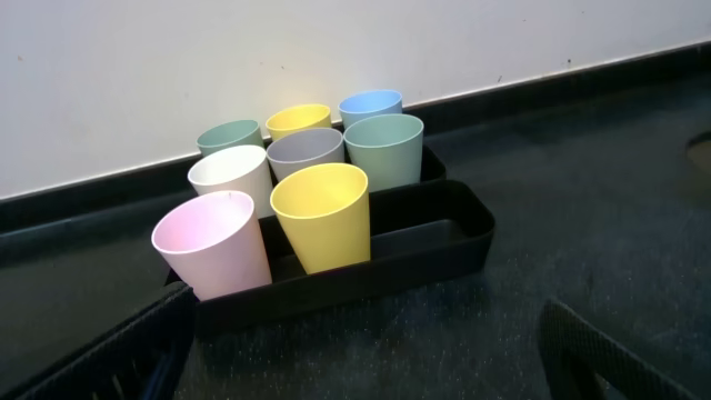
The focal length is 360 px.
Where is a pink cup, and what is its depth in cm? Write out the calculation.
Pixel: (211, 267)
Edges: (164, 257), (260, 233)
Apparent size = sqrt((260 - 164)^2 + (257 - 233)^2) = 99 px
True size ≈ 6.5 cm
Depth = focal length * true size / apparent size = 360 * 6.5 / 99 = 23.6 cm
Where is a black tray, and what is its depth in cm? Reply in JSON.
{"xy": [430, 218], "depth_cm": 34.4}
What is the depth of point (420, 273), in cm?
27.8
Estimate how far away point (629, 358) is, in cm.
6.8
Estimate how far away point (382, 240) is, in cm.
33.8
